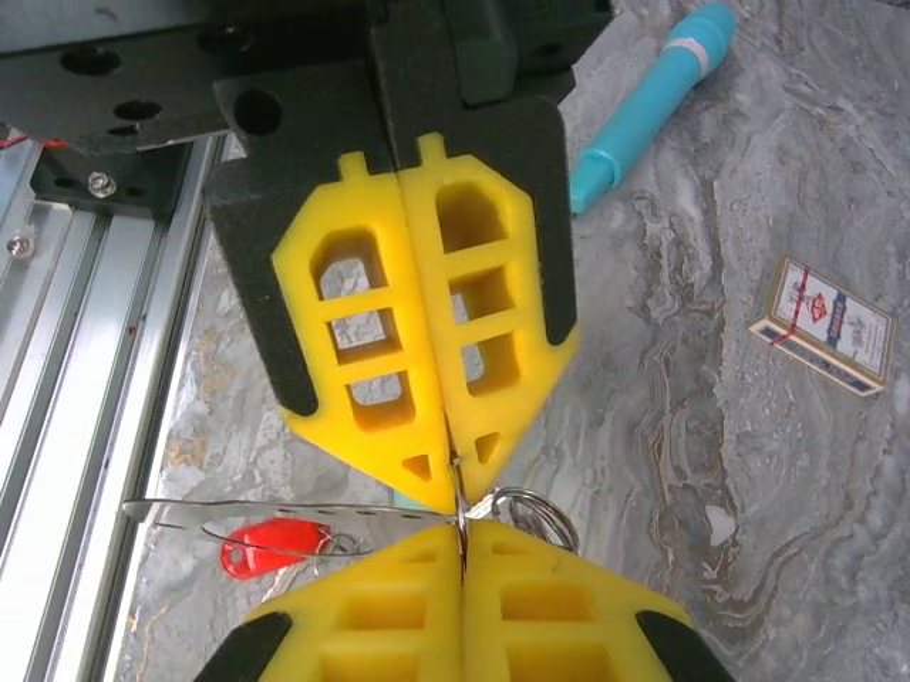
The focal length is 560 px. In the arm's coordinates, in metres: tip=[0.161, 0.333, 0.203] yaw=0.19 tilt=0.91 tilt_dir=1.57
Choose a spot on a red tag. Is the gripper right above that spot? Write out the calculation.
Red tag: at (295, 536)
Where the gripper would land: (366, 588)
Offset right in the picture ≈ -0.034 m
Offset up in the picture ≈ 0.022 m
Picture right, in the arm's axes = (cos(yaw), sin(yaw)) = (cos(0.19), sin(0.19)) = (0.982, 0.189)
Picture up, in the arm's axes = (-sin(yaw), cos(yaw)) = (-0.189, 0.982)
Move = offset right · picture right + offset up · picture up = -0.034 · (0.982, 0.189) + 0.022 · (-0.189, 0.982) = (-0.038, 0.015) m
Goal = tip + move = (0.161, 0.333) + (-0.038, 0.015) = (0.123, 0.348) m
Length of the move = √((-0.038)² + 0.015²) = 0.041 m
Lined up (within 0.02 m)? 0.041 ≥ 0.02, so no
